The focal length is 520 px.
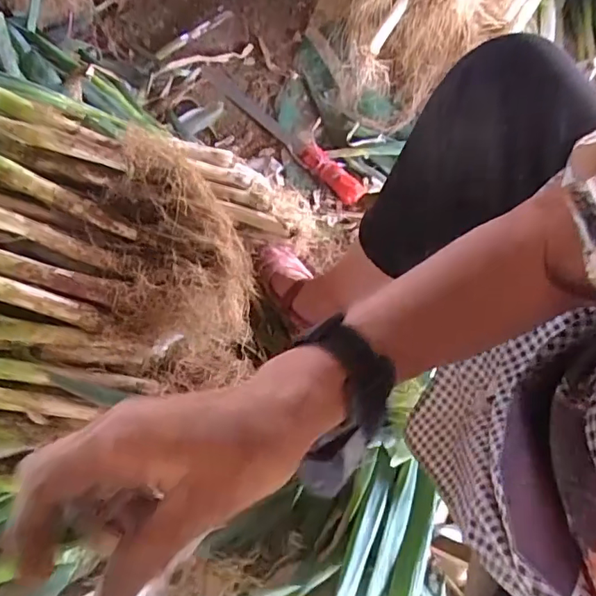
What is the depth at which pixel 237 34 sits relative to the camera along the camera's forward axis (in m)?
1.120

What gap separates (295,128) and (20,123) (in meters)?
0.634

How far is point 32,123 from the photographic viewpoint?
653 mm

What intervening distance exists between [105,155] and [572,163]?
0.546 metres

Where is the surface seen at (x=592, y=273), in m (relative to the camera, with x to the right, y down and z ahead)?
(0.168, -0.014, 0.303)

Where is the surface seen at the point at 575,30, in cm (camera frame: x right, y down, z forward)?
(61.9, -59.8, 116.3)

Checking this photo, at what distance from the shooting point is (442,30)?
3.346ft

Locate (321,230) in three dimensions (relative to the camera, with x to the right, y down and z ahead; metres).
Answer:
(0.041, -0.123, 0.937)

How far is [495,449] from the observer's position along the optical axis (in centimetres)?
41.3

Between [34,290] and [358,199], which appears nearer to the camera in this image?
[34,290]

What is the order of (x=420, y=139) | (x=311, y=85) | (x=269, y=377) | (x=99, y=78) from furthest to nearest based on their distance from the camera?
1. (x=311, y=85)
2. (x=99, y=78)
3. (x=420, y=139)
4. (x=269, y=377)

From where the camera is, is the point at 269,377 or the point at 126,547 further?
the point at 269,377

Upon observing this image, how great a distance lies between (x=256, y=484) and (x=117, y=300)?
44.5 centimetres

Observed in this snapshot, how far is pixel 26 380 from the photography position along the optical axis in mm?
602

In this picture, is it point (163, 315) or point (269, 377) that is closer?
point (269, 377)

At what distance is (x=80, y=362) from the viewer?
639mm

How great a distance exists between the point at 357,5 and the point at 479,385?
2.529ft

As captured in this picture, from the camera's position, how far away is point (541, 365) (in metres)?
0.392

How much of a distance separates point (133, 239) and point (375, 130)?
572mm

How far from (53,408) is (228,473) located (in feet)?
1.455

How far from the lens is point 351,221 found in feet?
3.116

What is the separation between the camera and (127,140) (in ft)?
2.250

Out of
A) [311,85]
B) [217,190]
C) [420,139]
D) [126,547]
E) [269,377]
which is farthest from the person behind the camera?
[311,85]
